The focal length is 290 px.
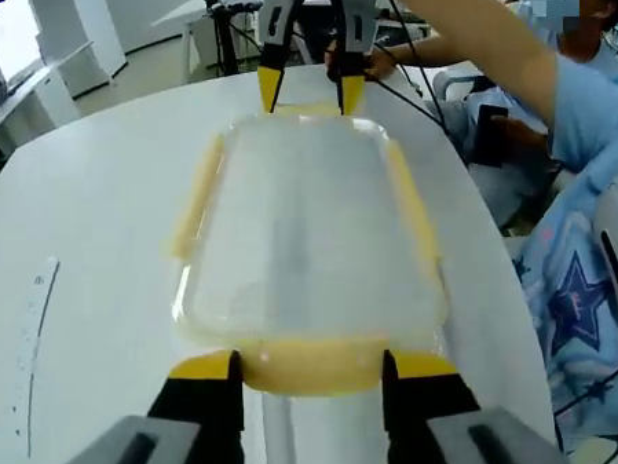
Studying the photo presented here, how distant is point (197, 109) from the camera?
18.74 inches

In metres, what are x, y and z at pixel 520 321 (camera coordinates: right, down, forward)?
(0.207, 0.091, 0.220)

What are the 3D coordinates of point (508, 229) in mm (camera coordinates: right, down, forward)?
(550, 0, 664)

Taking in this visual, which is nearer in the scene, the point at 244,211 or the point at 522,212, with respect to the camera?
the point at 244,211

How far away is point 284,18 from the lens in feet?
0.620

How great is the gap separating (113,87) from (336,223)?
3.782 meters

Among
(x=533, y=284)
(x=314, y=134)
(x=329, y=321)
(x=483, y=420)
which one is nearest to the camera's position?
(x=483, y=420)

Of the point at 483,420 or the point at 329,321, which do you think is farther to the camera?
the point at 329,321

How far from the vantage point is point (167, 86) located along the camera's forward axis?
225.5 centimetres

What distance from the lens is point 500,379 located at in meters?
0.193

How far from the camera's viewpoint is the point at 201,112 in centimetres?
46.8

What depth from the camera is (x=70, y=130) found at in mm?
536

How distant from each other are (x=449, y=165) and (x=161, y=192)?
1.267 feet

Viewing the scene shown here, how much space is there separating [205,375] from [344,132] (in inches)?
8.42

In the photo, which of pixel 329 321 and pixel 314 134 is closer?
pixel 329 321

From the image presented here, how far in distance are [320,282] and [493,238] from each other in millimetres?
223

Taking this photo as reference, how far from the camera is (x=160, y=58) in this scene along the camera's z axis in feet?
9.465

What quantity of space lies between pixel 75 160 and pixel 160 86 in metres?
2.447

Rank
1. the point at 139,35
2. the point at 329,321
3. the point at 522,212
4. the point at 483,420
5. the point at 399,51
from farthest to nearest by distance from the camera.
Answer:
the point at 139,35 > the point at 522,212 > the point at 399,51 > the point at 329,321 > the point at 483,420

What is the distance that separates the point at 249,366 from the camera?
0.108 meters

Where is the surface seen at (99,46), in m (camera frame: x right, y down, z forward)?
(-2.785, -2.400, 2.474)

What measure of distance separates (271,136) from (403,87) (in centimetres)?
36.1

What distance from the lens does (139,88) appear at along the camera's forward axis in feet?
7.752
